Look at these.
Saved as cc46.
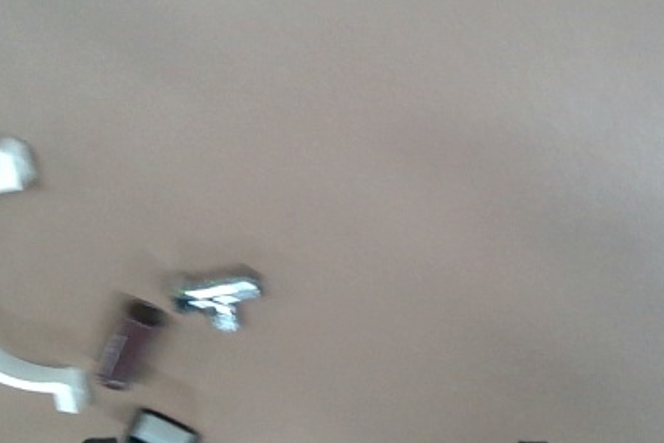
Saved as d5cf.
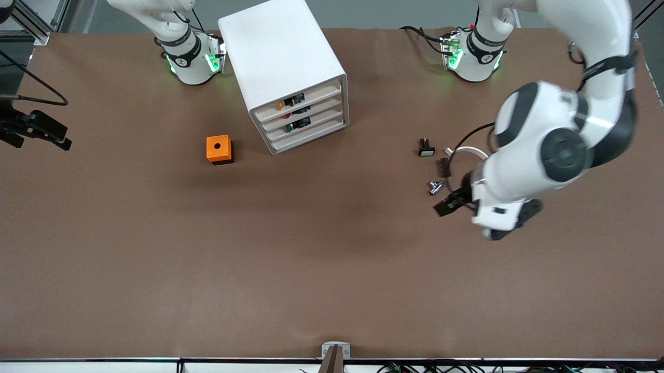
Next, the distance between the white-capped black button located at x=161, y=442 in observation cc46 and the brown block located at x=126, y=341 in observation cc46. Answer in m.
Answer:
0.084
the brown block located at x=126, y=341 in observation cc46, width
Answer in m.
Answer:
0.030
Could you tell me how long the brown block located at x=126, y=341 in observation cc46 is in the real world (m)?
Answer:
0.065
